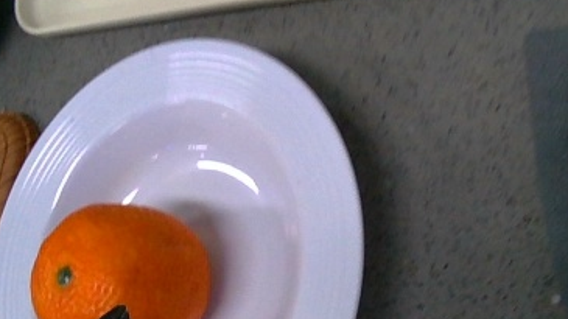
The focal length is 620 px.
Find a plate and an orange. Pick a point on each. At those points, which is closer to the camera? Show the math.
Plate: at (201, 129), depth ≈ 31.4 cm
Orange: at (111, 254), depth ≈ 25.1 cm
Comparison: 25.1 < 31.4
Closer to the camera: orange
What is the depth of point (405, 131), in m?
0.281
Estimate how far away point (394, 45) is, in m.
0.296
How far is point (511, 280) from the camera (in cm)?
24.3
